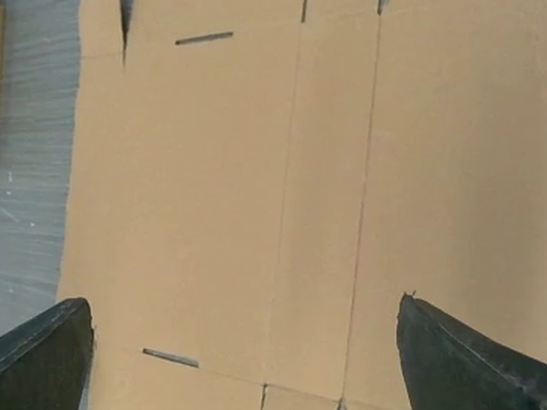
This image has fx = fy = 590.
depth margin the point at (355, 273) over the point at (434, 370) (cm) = 26
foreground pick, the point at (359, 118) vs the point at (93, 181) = point at (359, 118)
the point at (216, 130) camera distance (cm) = 46
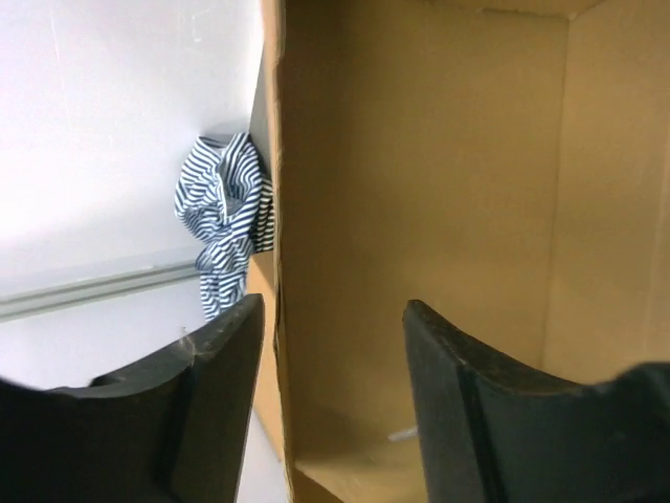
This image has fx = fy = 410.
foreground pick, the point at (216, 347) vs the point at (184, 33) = point at (216, 347)
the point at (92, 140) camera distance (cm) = 55
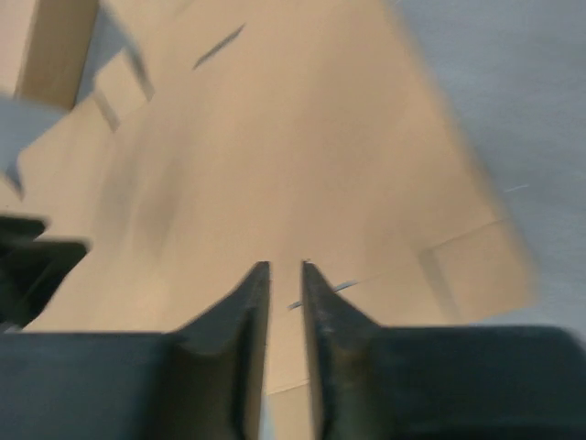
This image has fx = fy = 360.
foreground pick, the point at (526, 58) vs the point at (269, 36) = point at (526, 58)
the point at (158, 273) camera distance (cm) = 38
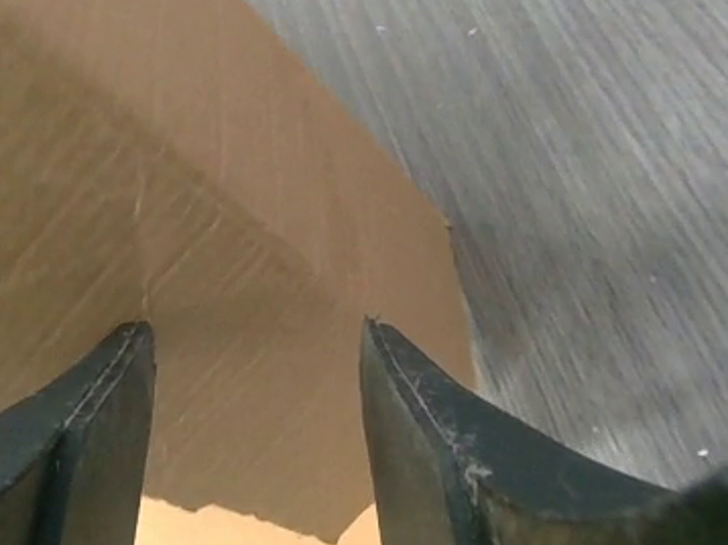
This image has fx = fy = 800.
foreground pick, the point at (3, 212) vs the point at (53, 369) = point at (3, 212)
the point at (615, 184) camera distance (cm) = 23
